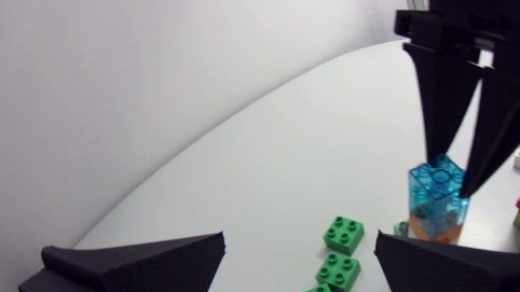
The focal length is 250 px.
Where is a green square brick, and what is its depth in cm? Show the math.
Pixel: (344, 233)
Endpoints: (329, 226), (357, 243)
Apparent span = √((357 − 329)² + (243 − 226)²) = 33 px
Real span ≈ 3.3 cm
Distance from the camera = focal length × real span / apparent span = 250 × 3.3 / 33 = 25.0 cm
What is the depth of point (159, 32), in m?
0.477
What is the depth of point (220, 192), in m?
0.405
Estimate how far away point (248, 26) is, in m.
0.621
